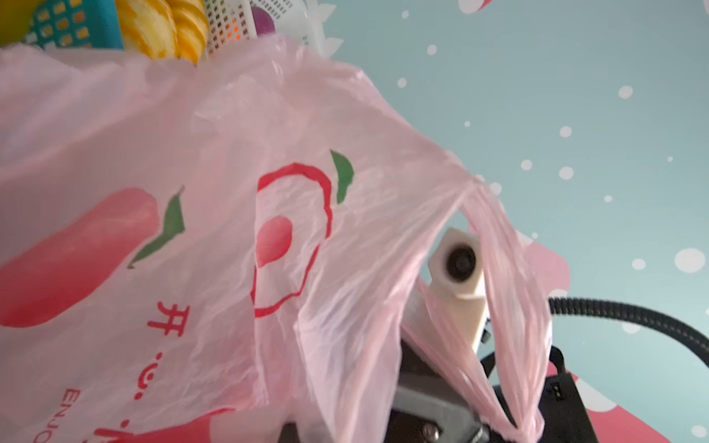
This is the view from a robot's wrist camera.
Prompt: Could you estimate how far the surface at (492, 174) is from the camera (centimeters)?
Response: 61.9

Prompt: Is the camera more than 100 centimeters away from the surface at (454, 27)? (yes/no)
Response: no

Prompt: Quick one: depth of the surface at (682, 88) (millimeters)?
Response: 553

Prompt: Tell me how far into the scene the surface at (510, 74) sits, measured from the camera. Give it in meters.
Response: 0.608

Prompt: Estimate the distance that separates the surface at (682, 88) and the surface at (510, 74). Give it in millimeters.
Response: 208

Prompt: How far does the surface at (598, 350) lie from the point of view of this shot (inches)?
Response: 23.3

